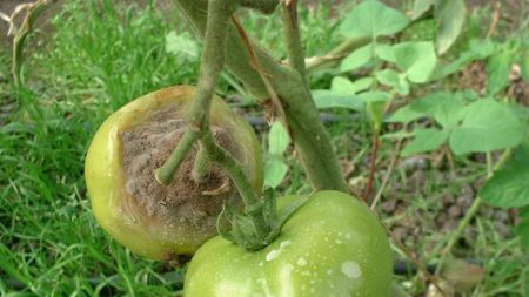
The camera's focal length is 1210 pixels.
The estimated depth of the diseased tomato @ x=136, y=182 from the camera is 45.4cm.
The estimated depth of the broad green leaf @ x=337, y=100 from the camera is 70.0cm.
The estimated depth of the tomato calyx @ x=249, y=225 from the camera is 44.1cm.
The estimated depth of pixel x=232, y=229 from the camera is 44.1cm.
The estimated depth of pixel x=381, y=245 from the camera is 44.4cm.
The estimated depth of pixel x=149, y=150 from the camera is 45.5cm.
